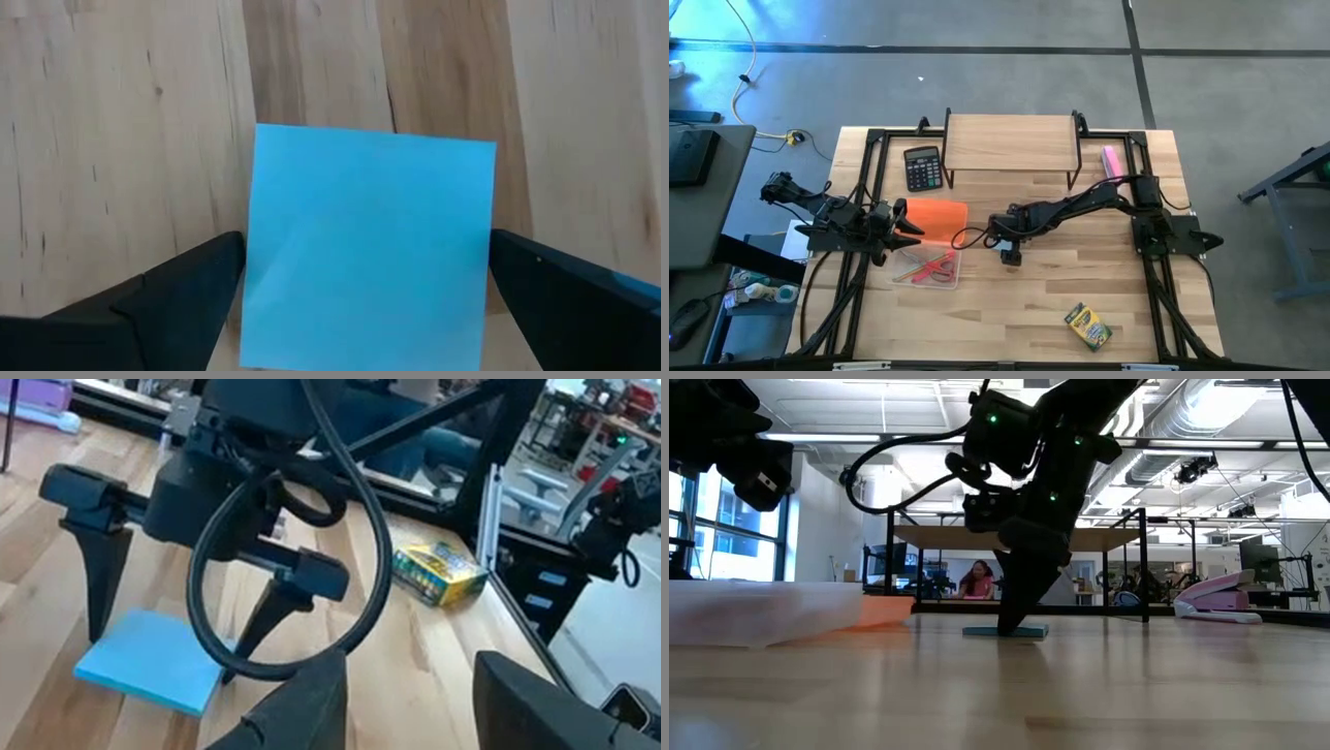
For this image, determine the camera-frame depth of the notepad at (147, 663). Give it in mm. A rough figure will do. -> 358
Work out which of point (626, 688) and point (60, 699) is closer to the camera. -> point (60, 699)
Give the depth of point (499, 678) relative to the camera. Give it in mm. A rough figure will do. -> 90
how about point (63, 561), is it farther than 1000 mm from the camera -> No.
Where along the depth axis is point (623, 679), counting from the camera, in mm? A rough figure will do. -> 2613
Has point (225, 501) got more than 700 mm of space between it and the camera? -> No.
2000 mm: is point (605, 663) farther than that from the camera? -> Yes.
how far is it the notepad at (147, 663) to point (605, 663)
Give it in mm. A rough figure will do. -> 2812
